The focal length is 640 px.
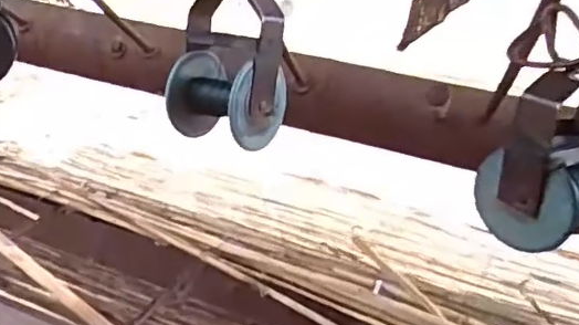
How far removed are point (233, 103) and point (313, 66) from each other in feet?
0.971

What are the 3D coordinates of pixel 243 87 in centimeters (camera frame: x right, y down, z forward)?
(-2.2, -3.5, 29.4)

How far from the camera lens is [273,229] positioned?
7.474 feet

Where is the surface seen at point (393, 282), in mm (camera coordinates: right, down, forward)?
(92, 109, 614)

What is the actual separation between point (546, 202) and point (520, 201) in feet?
0.036

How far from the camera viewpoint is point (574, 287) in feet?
8.212

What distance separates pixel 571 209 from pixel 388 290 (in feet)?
1.101

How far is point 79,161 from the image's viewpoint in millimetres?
2665

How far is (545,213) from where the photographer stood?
291mm

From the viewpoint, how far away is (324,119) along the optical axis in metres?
0.555

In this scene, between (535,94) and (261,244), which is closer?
(535,94)

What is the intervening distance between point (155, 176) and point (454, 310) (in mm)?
2128

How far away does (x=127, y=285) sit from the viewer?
2.924 feet

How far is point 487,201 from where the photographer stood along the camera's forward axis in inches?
12.23

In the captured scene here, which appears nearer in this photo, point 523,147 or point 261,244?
point 523,147

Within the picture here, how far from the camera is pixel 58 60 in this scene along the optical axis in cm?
64.4

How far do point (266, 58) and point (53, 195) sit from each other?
0.397 metres

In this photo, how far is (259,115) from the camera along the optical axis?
308 mm

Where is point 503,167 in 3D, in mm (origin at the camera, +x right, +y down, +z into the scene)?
(92, 1, 299)
